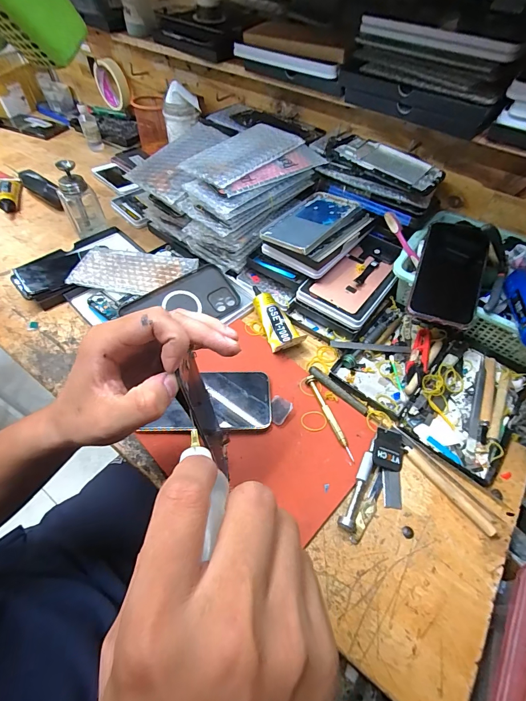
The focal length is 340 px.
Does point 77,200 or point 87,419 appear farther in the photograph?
point 77,200

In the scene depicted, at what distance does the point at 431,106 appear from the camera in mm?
392

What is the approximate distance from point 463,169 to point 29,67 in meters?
0.99

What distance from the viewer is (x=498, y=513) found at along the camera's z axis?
0.34 m

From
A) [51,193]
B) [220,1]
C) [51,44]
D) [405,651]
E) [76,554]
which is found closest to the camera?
[405,651]

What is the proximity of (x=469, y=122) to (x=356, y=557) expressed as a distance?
48.4 centimetres

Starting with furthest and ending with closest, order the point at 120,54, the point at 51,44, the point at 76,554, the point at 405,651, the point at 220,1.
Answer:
1. the point at 120,54
2. the point at 220,1
3. the point at 76,554
4. the point at 51,44
5. the point at 405,651

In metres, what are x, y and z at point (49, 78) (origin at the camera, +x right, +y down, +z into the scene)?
(-0.534, -0.683, 0.845)

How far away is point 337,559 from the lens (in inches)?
12.47

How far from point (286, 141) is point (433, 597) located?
0.57 m

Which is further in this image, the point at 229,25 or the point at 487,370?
the point at 229,25

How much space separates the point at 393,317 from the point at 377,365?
0.290 ft

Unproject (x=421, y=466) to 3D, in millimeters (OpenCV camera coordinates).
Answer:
(172, 126, 366)

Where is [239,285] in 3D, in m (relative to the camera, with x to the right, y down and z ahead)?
(-0.036, -0.102, 0.526)

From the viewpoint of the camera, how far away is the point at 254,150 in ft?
1.53

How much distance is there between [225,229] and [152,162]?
0.17m

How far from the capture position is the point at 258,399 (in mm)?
399

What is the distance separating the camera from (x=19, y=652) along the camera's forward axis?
10.64 inches

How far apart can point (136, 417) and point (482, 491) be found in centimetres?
35.6

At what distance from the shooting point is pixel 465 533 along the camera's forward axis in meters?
0.33

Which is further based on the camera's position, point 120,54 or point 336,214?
point 120,54

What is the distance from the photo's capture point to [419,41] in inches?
14.21

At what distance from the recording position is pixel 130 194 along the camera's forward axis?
0.65m
